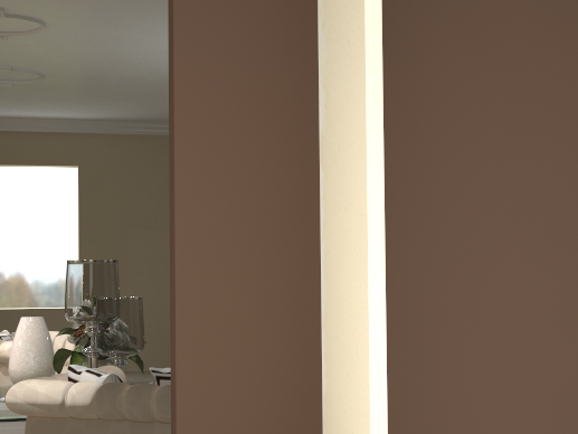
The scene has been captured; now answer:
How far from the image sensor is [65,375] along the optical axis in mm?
3731

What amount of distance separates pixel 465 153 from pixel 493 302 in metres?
0.15

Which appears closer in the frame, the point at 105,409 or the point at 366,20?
the point at 366,20

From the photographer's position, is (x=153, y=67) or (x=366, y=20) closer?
(x=366, y=20)

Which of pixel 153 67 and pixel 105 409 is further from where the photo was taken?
pixel 153 67

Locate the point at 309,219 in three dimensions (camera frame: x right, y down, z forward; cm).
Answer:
(2, 0, 93)

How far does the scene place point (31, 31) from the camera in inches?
231

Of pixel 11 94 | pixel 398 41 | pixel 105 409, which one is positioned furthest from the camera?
pixel 11 94

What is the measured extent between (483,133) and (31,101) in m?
7.70

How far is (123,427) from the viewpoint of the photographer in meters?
3.40

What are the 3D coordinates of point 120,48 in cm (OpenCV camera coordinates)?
(-108, -108, 637)

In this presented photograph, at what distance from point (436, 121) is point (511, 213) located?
0.12 m

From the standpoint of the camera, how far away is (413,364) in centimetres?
95

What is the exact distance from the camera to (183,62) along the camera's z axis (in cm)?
91

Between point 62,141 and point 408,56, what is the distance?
865 centimetres

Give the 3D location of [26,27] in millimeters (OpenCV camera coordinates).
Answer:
(-1537, -1107, 5792)

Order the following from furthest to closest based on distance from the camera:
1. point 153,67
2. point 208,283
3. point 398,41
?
1. point 153,67
2. point 398,41
3. point 208,283

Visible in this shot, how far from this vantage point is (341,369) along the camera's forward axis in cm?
86

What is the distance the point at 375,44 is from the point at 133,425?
279 cm

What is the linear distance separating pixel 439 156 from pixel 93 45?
5570mm

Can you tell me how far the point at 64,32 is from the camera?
594cm

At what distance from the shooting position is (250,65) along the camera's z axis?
3.04ft

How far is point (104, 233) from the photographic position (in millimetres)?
9345
